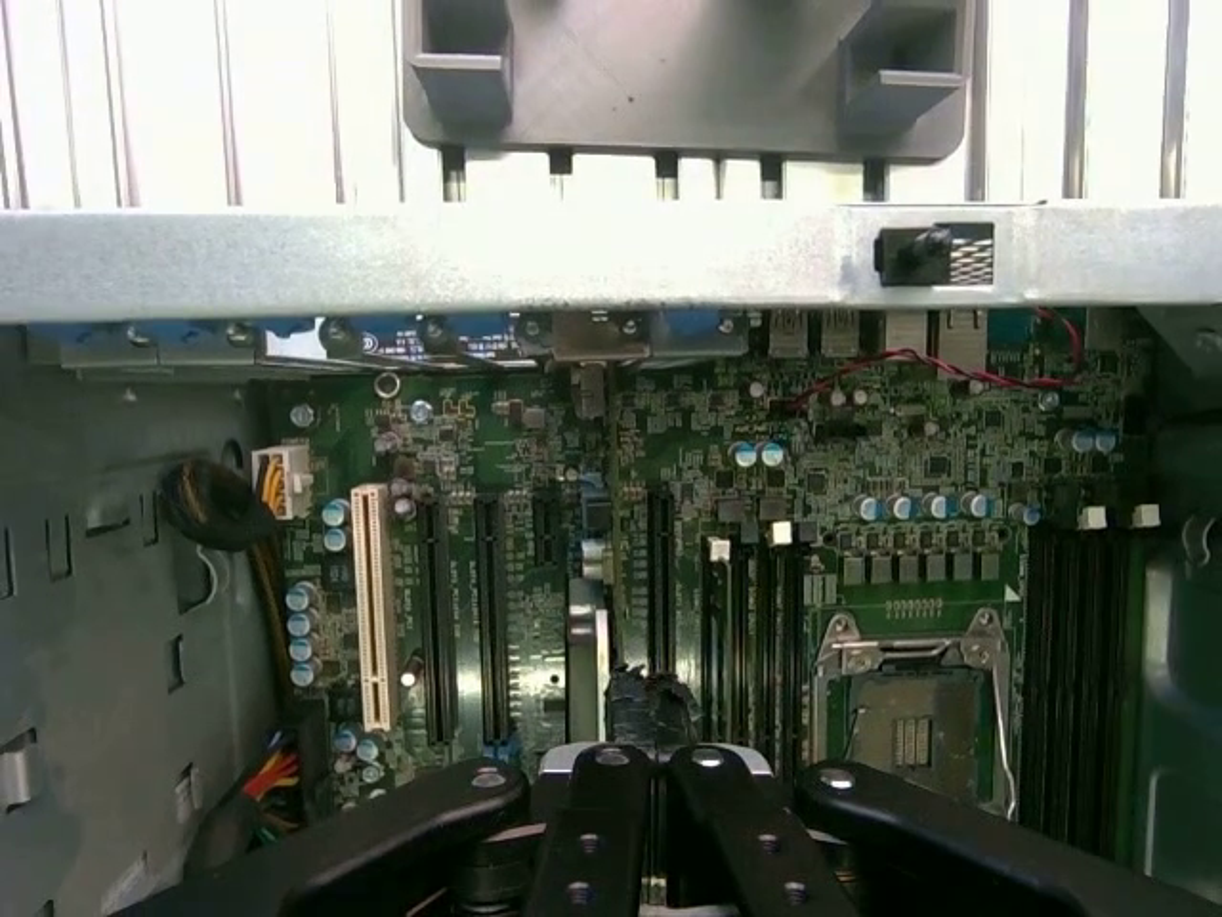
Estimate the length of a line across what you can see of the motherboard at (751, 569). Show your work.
Real size ≈ 27.4 cm
Edge pixels: (286, 574), (1027, 567)
Apparent size = √((1027 - 286)² + (574 - 567)²) = 741 px
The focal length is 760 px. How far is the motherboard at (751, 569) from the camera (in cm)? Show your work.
Distance from the camera = focal length × real size / apparent size = 760 × 27.4 / 741 = 28.1 cm
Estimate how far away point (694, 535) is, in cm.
27.4
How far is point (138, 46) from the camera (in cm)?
27.4
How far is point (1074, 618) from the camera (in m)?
0.282
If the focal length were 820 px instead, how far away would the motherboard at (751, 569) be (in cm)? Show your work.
Distance from the camera = focal length × real size / apparent size = 820 × 27.4 / 741 = 30.3 cm
